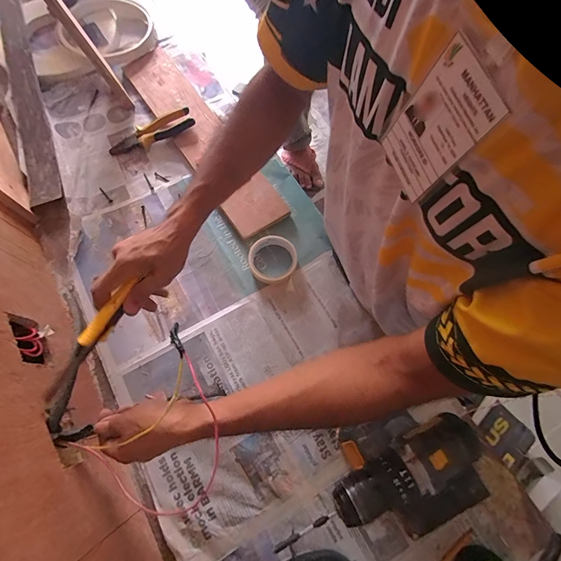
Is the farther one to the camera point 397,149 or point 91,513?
point 91,513

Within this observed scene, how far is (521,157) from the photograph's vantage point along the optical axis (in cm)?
16.8

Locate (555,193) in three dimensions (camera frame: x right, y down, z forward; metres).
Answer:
(0.140, -0.044, 0.164)

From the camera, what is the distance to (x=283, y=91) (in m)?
0.422

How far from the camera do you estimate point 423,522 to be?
466 millimetres

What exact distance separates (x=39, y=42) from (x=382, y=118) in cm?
100.5

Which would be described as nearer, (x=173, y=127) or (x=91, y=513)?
(x=91, y=513)

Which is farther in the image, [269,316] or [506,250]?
[269,316]

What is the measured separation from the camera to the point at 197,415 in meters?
0.360

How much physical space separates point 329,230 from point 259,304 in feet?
0.612

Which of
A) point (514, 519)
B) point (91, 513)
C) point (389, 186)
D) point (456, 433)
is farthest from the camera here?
point (514, 519)

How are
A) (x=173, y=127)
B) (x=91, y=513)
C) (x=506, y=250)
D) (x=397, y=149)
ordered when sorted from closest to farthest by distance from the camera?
(x=506, y=250), (x=397, y=149), (x=91, y=513), (x=173, y=127)

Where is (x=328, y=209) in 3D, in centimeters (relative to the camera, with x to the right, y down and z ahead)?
(7.3, -10.6, 48.5)

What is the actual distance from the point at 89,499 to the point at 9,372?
0.589 ft

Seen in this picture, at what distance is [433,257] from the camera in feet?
0.876

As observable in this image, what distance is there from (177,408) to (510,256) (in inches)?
13.75

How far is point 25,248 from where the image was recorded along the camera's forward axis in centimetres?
57.2

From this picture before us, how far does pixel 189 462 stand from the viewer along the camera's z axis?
50.7cm

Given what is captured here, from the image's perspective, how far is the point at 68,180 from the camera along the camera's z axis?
0.660m

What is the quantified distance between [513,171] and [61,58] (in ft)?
3.342

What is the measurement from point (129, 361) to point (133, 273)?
222 mm

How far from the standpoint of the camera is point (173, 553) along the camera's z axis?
0.459m

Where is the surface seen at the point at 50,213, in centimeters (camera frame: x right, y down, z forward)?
(-47.0, -13.8, 66.0)
